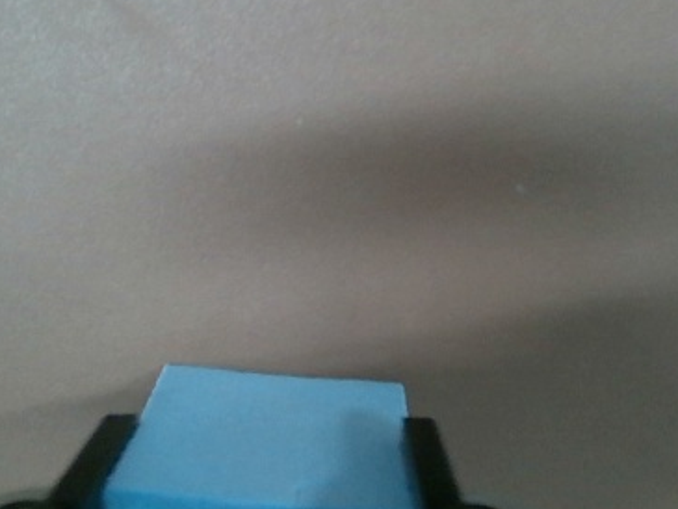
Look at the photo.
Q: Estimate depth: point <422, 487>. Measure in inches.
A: 5.1 inches
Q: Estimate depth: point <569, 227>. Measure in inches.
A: 7.0 inches
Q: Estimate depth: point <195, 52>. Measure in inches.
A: 6.6 inches
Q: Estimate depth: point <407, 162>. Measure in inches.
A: 6.9 inches
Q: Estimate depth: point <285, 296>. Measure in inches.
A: 7.2 inches
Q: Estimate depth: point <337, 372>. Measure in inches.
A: 7.4 inches
